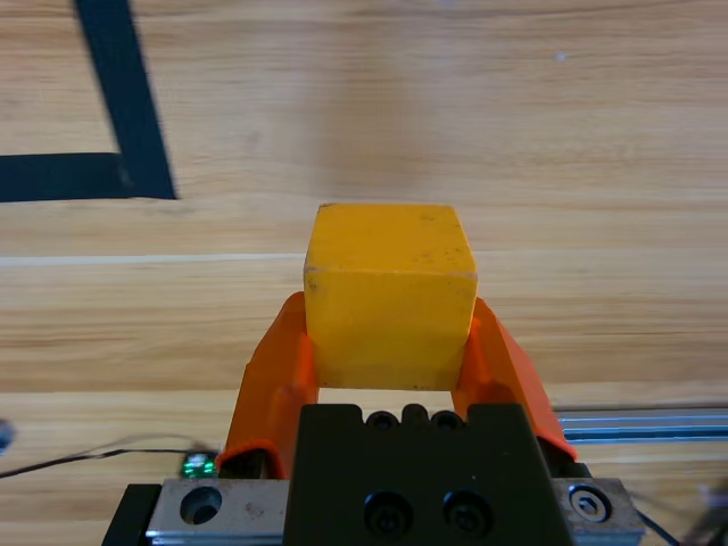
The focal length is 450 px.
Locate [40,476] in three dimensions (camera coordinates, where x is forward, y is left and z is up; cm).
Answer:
(30.3, 22.3, -13.3)

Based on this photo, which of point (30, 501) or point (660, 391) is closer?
point (660, 391)

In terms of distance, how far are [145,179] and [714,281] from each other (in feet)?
0.899

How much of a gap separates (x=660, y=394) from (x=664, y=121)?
174 mm

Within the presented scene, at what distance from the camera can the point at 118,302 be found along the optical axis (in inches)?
8.67

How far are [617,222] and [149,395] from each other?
26.5cm

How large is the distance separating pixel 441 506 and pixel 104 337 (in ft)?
0.735

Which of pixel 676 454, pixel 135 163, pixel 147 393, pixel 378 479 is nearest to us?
pixel 378 479

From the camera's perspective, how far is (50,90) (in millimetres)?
164

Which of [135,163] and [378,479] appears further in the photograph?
[135,163]

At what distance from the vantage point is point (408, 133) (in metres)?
0.176

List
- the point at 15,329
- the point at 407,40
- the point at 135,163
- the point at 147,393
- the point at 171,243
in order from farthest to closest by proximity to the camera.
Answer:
the point at 147,393 → the point at 15,329 → the point at 171,243 → the point at 135,163 → the point at 407,40

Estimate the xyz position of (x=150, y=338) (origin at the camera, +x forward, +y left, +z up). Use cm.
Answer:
(23.4, 11.3, -3.0)

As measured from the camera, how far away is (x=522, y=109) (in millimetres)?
172

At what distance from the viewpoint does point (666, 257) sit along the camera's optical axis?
21.3 centimetres

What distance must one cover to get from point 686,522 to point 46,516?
50.6 centimetres

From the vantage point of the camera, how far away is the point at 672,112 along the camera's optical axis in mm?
173

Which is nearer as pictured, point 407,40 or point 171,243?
point 407,40

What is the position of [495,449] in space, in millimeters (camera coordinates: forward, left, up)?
(74, -22, -28)

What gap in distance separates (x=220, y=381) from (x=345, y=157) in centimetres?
15.0

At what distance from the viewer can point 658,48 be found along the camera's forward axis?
6.31 inches

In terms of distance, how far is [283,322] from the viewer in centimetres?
12.5

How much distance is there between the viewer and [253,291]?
0.219 m
